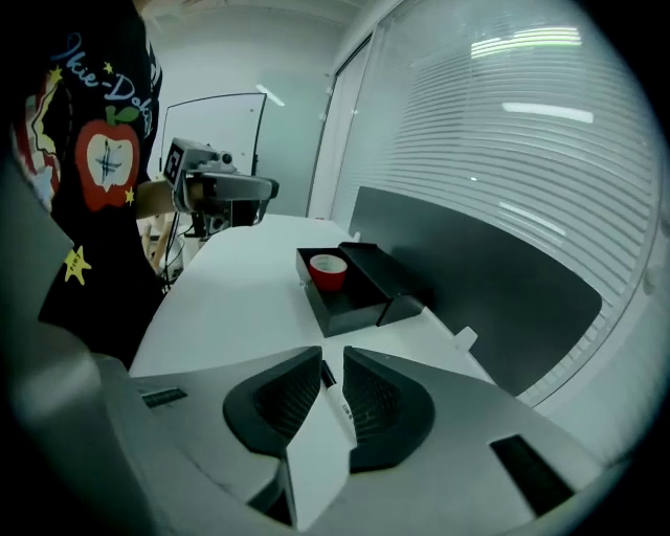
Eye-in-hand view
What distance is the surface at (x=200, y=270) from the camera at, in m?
Around 0.316 m.
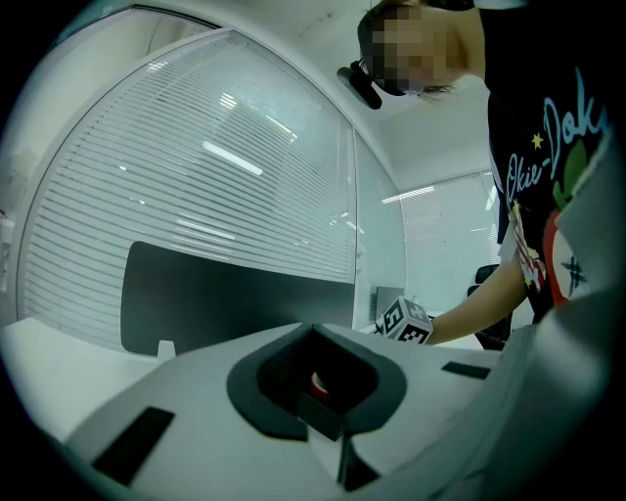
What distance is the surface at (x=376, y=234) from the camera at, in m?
Around 1.047 m.
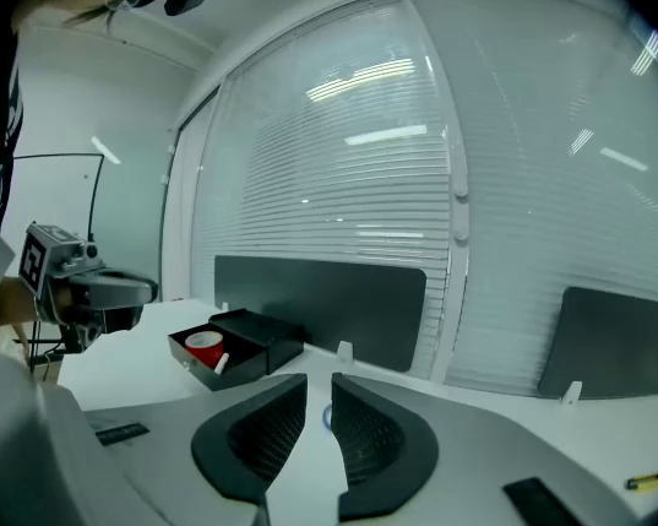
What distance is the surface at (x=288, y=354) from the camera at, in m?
Around 0.411 m.
